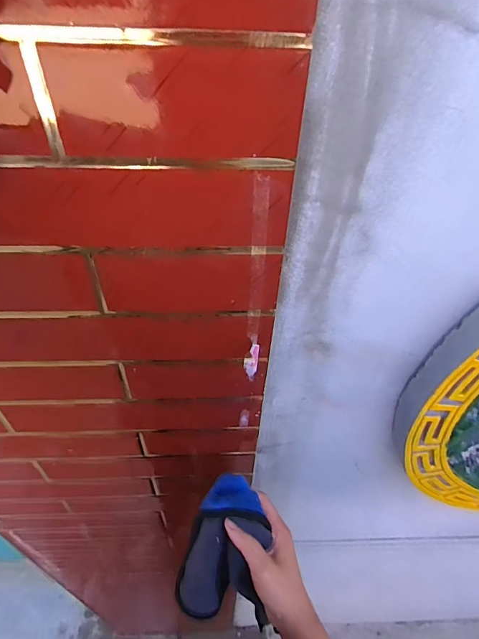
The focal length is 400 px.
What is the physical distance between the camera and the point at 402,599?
1341 mm

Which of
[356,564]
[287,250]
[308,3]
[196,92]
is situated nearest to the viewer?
[308,3]

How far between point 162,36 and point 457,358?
30.6 cm

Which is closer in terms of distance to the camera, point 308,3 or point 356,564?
point 308,3

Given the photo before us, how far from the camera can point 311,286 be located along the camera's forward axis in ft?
1.01

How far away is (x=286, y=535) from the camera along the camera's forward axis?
0.42 metres

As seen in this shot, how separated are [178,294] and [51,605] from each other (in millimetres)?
1627

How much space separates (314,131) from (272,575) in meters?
0.39

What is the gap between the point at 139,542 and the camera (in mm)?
1498

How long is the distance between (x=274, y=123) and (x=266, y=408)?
0.29 metres

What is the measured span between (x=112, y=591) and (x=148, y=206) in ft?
5.45

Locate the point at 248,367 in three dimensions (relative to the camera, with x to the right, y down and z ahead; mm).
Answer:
(8, 43, 367)

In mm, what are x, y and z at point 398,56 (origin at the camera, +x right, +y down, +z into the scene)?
(80, -133, 203)

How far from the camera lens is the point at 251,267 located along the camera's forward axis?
0.28 metres

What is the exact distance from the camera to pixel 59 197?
9.56 inches

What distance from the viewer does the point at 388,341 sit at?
0.37 meters

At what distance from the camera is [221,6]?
0.18 metres

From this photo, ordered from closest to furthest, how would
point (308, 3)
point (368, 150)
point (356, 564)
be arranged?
point (308, 3), point (368, 150), point (356, 564)

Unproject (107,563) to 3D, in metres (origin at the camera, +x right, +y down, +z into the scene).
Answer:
(-0.492, 0.905, 1.491)

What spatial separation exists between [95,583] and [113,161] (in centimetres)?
168.3

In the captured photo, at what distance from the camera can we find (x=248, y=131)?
22.0cm

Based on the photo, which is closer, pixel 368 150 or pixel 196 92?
pixel 196 92

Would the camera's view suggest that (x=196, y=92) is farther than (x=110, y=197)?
No
